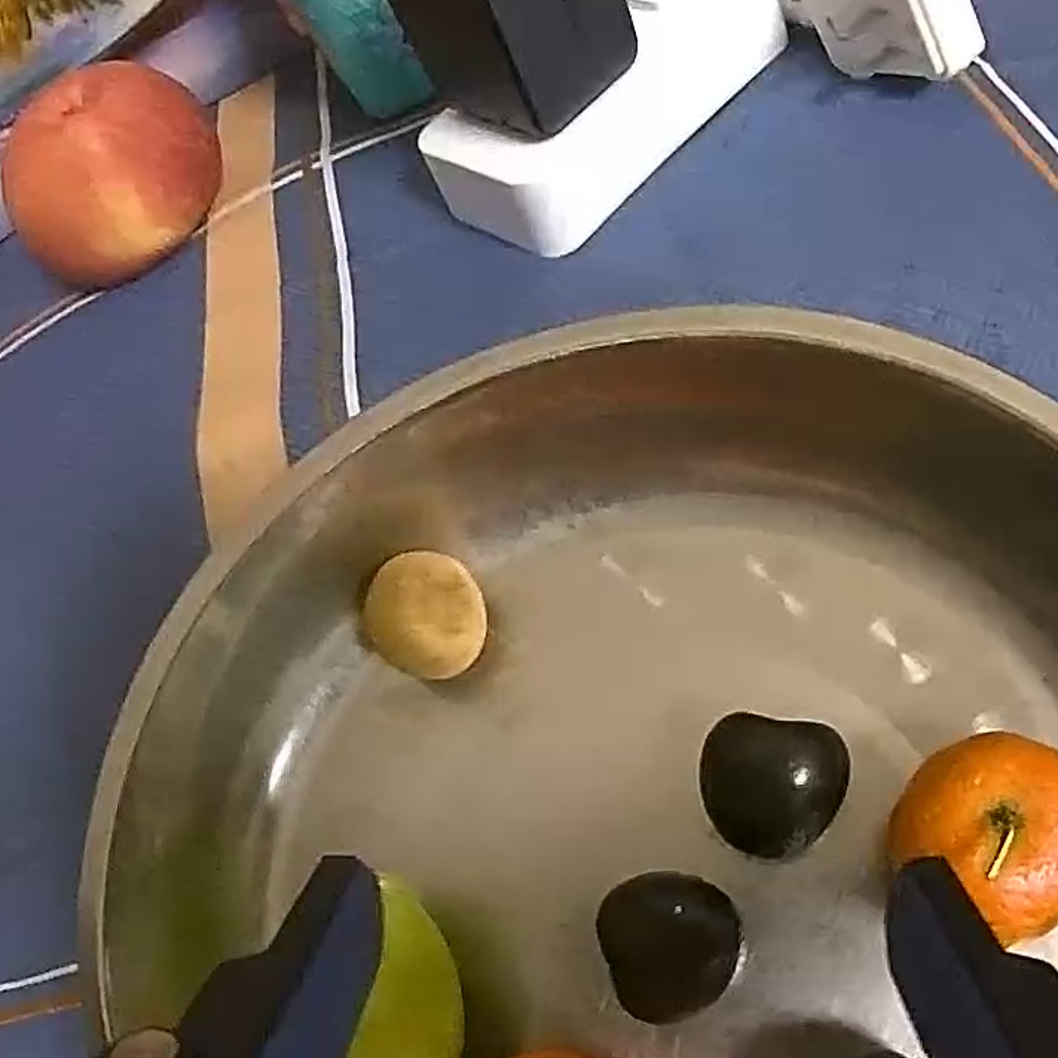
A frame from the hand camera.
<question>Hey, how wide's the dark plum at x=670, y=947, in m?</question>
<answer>0.025 metres</answer>
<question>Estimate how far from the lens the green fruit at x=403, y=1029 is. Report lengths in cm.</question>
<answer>14.0 centimetres</answer>
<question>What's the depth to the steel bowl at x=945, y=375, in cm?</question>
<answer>15.5 centimetres</answer>
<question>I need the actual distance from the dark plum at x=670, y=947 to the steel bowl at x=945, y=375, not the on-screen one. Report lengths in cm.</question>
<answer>11.2 centimetres</answer>
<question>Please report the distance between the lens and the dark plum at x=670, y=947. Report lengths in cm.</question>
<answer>14.4 centimetres</answer>
